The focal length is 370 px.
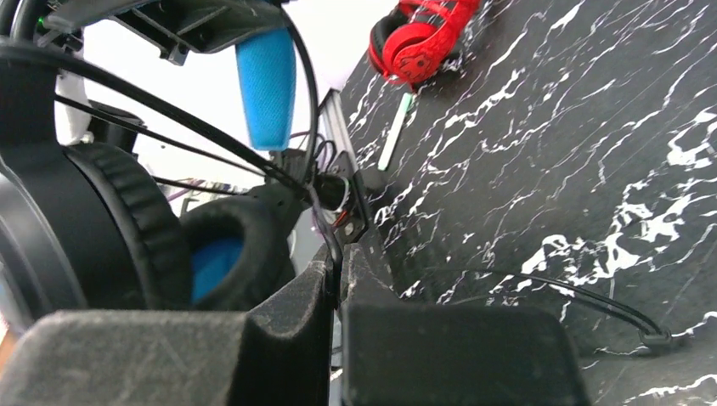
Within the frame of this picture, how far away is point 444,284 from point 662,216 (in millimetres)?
212

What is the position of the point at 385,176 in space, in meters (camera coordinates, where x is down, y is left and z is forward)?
(-0.041, -0.042, 0.574)

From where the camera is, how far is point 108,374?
30mm

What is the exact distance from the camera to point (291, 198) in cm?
26.4

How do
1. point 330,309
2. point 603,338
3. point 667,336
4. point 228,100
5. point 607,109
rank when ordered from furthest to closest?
point 228,100
point 607,109
point 603,338
point 667,336
point 330,309

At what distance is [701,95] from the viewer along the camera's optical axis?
0.26 metres

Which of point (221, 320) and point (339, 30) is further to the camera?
point (339, 30)

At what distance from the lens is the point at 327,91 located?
0.84 meters

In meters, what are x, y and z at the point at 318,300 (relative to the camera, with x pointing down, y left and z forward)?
(0.022, 0.009, 0.085)

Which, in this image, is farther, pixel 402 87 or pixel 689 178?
pixel 402 87

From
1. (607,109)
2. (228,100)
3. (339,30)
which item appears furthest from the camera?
(228,100)

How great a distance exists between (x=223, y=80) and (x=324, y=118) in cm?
22.7

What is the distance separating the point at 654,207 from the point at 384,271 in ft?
1.05

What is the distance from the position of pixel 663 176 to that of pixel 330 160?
0.56 metres

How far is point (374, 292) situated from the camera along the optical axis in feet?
0.29

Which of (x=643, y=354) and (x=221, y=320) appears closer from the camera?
(x=221, y=320)

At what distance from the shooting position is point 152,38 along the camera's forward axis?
0.798 feet

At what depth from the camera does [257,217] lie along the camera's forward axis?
230 millimetres

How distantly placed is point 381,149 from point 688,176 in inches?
15.96

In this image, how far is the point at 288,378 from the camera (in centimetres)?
5.2

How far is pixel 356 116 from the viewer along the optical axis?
712 millimetres

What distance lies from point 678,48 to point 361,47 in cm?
58.2

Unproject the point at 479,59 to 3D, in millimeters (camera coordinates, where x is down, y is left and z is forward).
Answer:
(-182, -153, 464)
